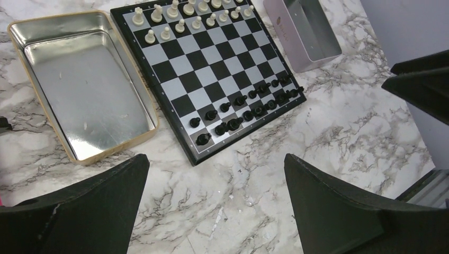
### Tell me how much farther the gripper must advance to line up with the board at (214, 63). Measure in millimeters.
278 mm

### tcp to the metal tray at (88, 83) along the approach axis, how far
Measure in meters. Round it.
0.19 m

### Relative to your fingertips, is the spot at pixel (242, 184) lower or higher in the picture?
lower

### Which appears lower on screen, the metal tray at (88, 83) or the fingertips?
the fingertips

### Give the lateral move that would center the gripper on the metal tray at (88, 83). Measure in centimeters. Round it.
20 cm to the left

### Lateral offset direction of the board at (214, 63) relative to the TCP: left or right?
left

